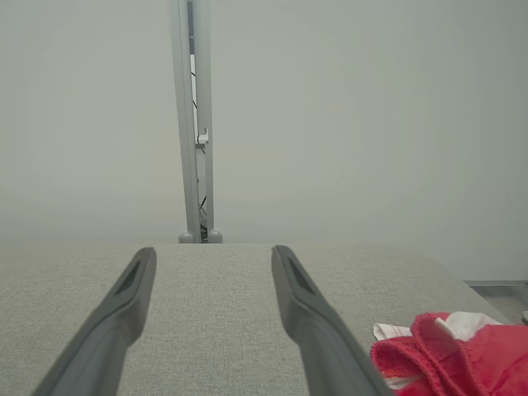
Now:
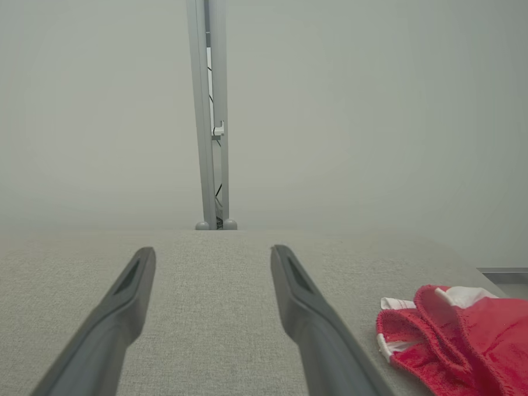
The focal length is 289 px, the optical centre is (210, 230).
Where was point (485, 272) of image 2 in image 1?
[473, 285]
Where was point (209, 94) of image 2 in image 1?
[193, 100]
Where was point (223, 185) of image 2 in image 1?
[208, 195]
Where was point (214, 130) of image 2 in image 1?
[198, 138]
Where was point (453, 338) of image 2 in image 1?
[454, 375]
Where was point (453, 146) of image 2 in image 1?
[441, 157]
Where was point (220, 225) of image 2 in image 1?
[204, 235]
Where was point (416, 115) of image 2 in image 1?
[405, 126]
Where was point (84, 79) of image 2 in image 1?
[60, 82]
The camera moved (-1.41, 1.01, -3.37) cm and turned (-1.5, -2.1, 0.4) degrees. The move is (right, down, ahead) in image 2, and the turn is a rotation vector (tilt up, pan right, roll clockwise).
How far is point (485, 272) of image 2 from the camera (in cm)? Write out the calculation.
In image 1: (473, 285)
Lens distortion: too large to triangulate
Estimated depth ≈ 83.1 cm
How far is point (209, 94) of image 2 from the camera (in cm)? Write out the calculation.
In image 1: (193, 100)
Lens distortion: small
With the camera's turn undone = (193, 100) rotated by (1.5, 2.1, -0.4) degrees = (203, 91)
Parallax in x = 203 - 209 = -6 px, too small to triangulate
Estimated depth ≈ 67.0 cm
